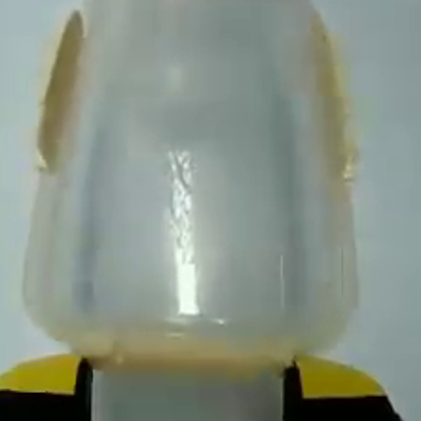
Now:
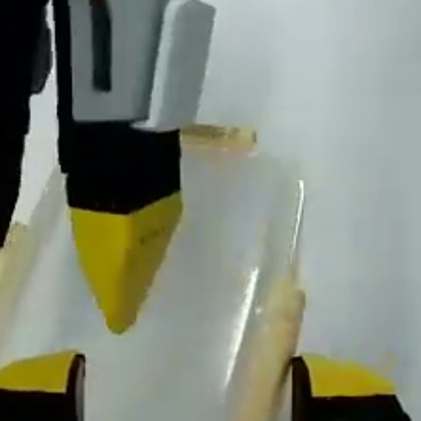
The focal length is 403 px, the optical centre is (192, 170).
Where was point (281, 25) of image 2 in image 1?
out of view
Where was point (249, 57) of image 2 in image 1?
out of view
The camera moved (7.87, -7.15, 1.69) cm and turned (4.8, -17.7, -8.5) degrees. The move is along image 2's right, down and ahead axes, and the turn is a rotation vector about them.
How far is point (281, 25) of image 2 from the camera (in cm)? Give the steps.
In image 1: out of view, so can't triangulate
Estimated depth ≈ 29.9 cm
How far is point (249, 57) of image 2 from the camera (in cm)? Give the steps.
In image 1: out of view, so can't triangulate
Estimated depth ≈ 28.6 cm
